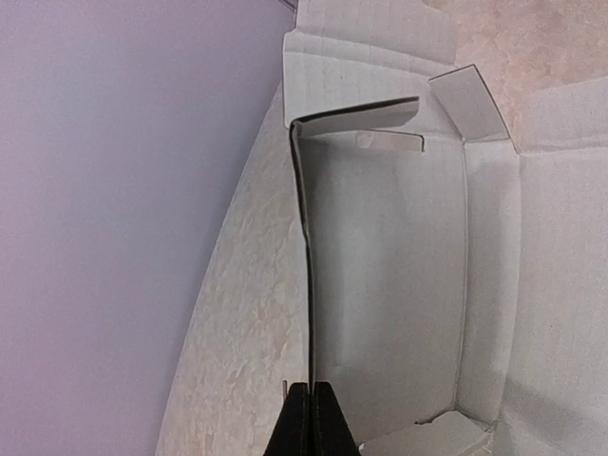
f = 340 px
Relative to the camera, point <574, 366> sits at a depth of 8.1 centimeters.
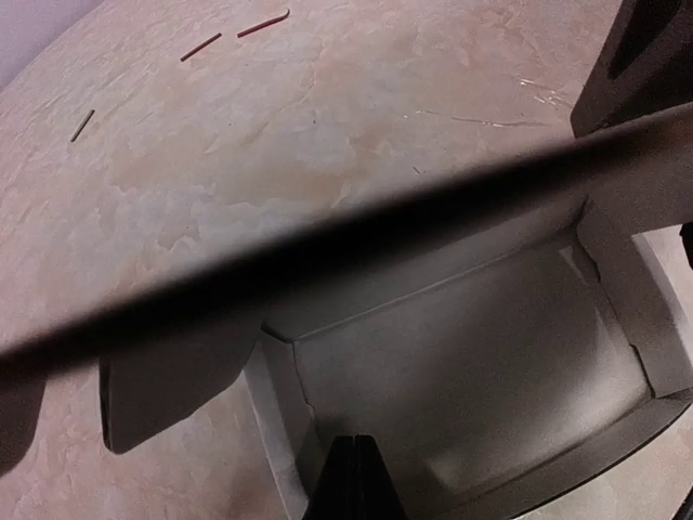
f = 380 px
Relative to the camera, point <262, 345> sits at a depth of 12.9 centimeters.
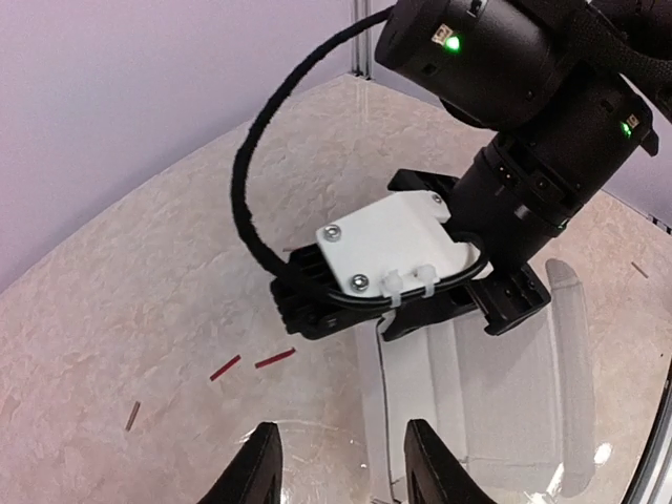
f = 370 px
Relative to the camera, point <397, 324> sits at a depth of 22.2 centimeters.
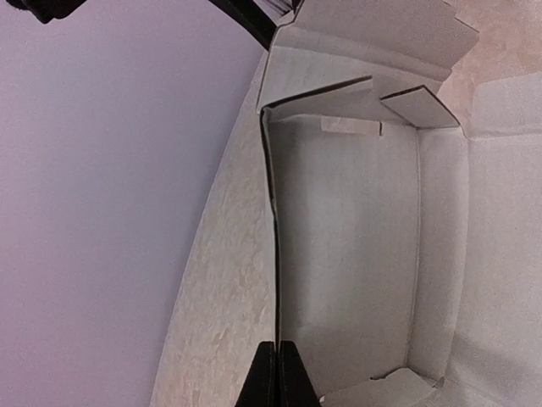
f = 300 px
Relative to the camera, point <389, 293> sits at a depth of 12.1 centimeters.
